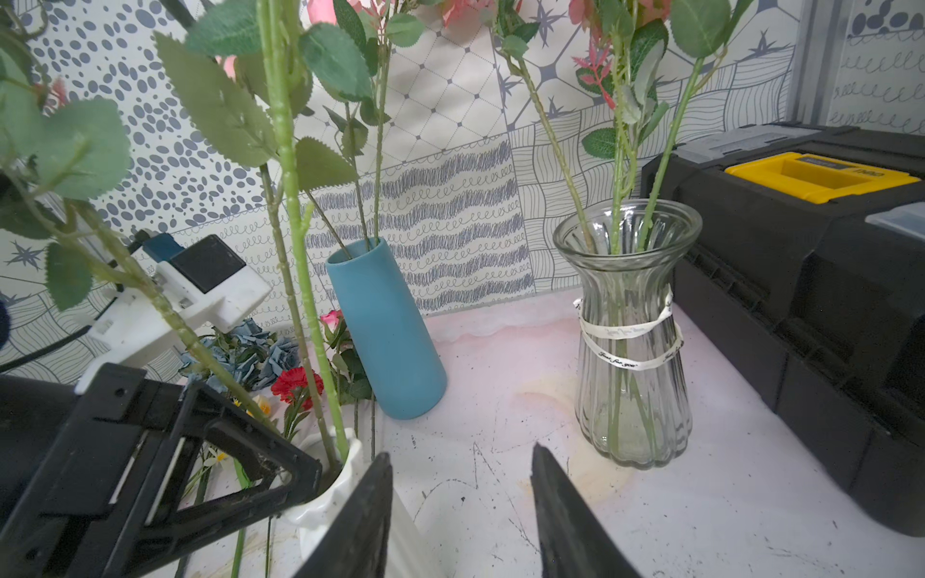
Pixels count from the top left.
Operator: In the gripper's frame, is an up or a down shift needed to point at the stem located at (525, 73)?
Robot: Up
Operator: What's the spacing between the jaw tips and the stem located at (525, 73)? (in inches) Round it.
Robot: 12 in
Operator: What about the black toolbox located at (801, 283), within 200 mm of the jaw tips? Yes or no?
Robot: No
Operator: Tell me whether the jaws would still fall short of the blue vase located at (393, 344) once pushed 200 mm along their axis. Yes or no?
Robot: Yes
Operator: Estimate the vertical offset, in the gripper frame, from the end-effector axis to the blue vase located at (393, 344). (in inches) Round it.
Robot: Down 6 in
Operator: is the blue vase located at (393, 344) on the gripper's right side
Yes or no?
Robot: No
